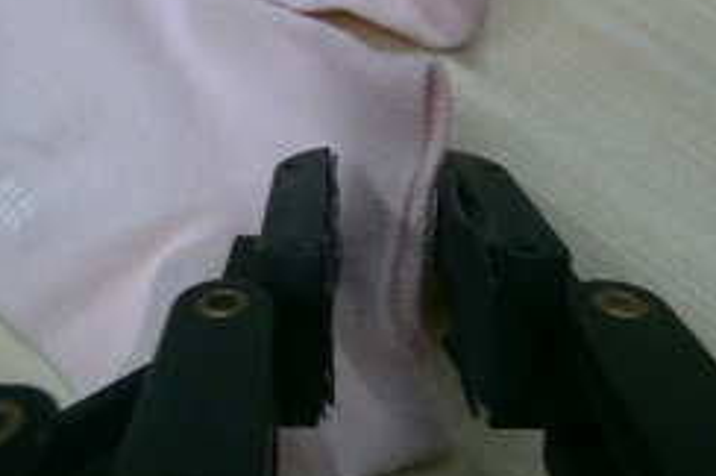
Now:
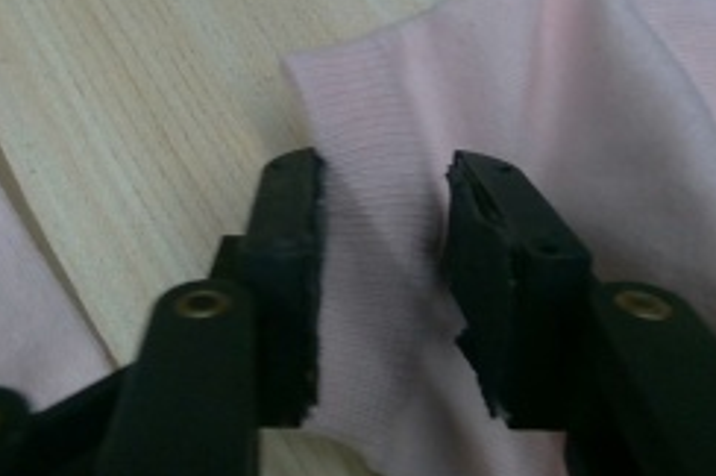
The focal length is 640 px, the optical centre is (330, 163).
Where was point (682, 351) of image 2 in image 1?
on the gripper
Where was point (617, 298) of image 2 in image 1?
on the gripper
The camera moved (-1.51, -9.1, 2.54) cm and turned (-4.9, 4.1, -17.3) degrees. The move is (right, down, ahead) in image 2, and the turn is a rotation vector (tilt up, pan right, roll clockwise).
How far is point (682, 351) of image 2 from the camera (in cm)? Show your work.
Same point in image 1: it moves with the camera, so can't triangulate
Depth ≈ 5.9 cm
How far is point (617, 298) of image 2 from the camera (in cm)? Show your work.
Same point in image 1: it moves with the camera, so can't triangulate
Depth ≈ 6.7 cm
